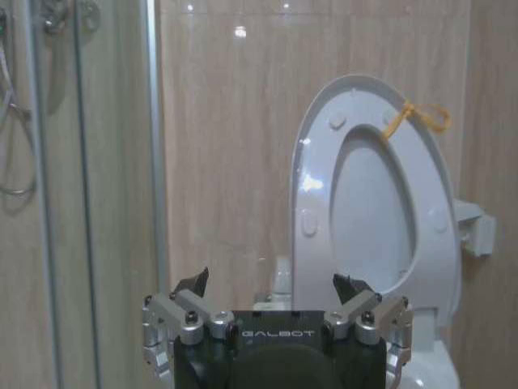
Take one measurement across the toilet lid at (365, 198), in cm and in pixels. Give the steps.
Real size: about 36.8 cm
Edge pixels: (290, 198), (451, 198)
Size in the image = 451 - 290 = 161 px
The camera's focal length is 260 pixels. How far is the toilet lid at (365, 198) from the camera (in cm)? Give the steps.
Depth = focal length * real size / size in the image = 260 * 36.8 / 161 = 59.4 cm
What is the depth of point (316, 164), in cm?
61.6
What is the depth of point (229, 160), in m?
0.928
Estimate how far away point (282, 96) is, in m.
0.912
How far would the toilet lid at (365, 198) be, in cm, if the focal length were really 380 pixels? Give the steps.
Depth = focal length * real size / size in the image = 380 * 36.8 / 161 = 86.9 cm
